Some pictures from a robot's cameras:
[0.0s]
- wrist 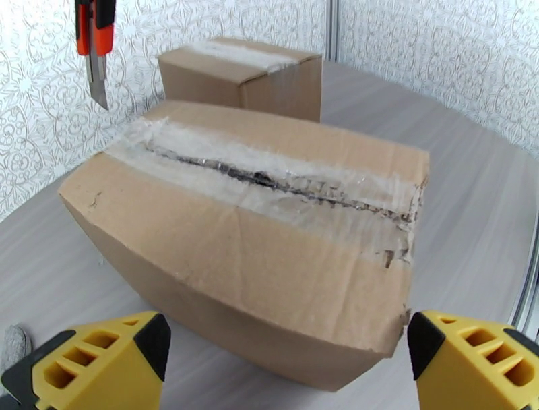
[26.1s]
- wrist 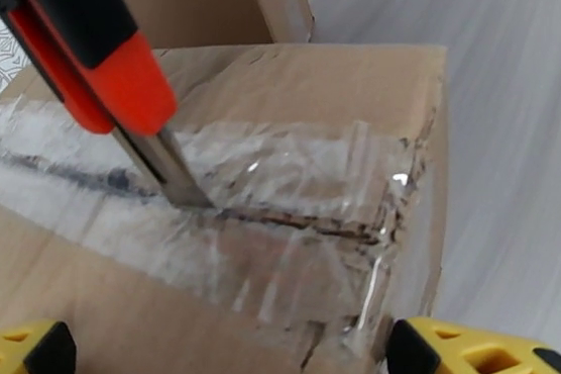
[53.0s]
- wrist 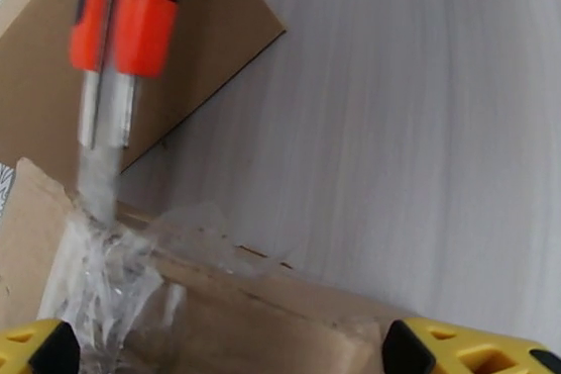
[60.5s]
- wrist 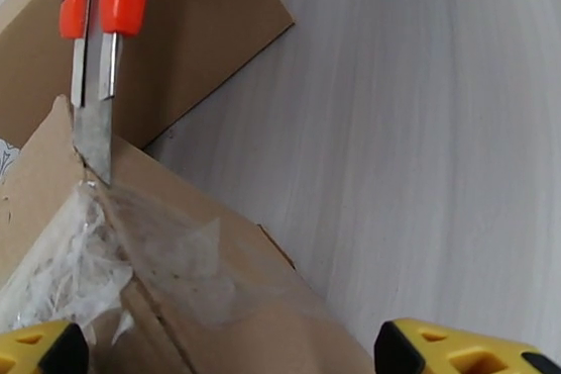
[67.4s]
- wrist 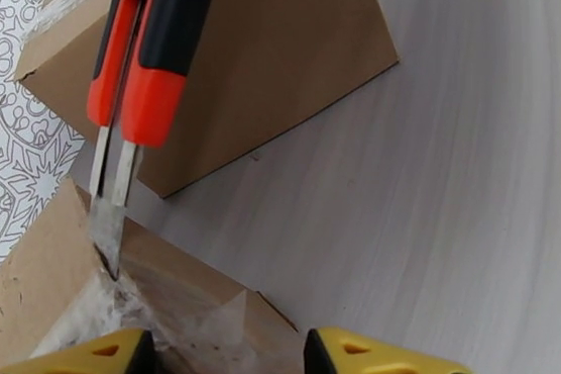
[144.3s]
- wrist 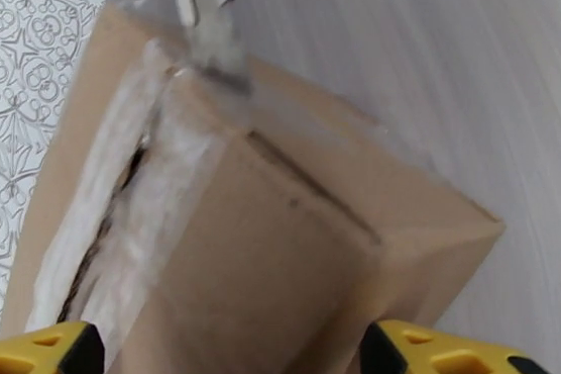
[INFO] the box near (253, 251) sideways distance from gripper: Right by 3 mm.
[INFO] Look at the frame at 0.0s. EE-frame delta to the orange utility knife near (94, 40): Left by 120 mm, up by 113 mm and forward by 94 mm.
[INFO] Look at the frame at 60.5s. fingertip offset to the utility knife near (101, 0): Left by 37 mm, up by 68 mm and forward by 59 mm.
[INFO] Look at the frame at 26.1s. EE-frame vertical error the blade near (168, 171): Up by 32 mm.
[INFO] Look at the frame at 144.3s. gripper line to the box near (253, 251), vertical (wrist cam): Up by 25 mm.
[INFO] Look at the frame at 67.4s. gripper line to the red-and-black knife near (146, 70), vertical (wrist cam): Up by 54 mm.
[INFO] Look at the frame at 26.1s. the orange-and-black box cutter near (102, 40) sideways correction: Left by 24 mm.
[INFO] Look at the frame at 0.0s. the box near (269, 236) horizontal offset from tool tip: Left by 10 mm.
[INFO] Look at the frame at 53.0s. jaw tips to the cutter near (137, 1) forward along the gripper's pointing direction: 42 mm.
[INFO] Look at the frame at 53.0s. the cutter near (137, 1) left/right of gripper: Left.
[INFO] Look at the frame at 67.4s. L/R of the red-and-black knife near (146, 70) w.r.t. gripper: Left.
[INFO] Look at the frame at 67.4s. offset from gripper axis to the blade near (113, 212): Left by 36 mm and up by 9 mm.
